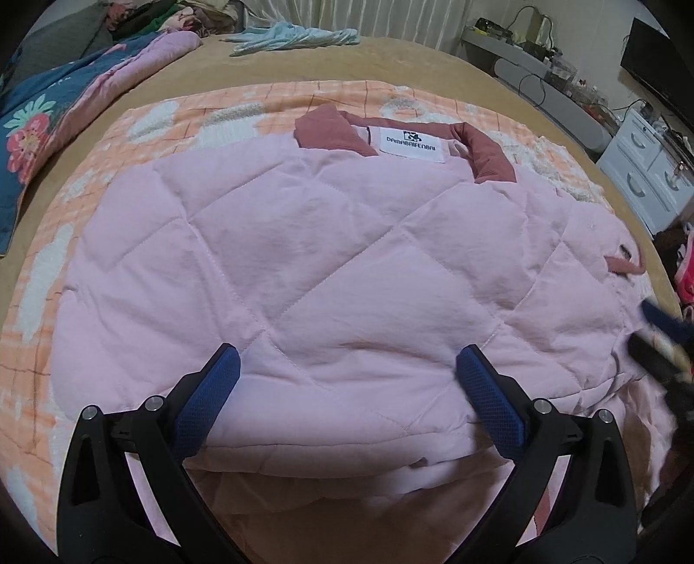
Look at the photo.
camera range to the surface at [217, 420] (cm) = 8
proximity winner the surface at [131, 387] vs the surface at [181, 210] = surface at [131, 387]
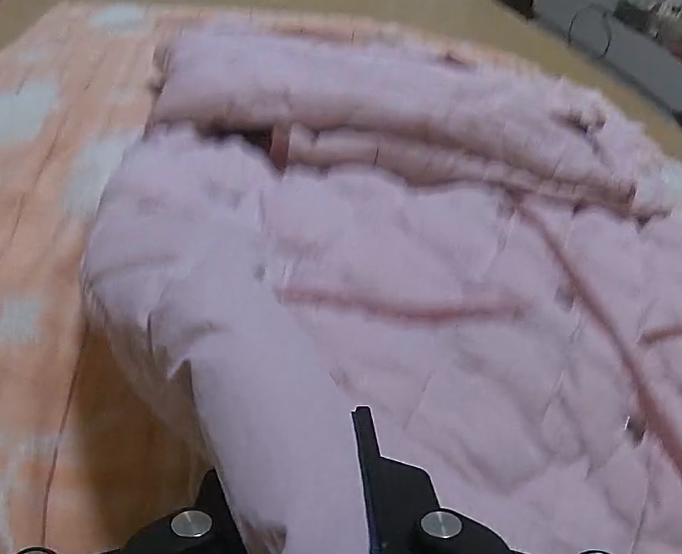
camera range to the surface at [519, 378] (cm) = 24
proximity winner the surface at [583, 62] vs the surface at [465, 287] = surface at [465, 287]
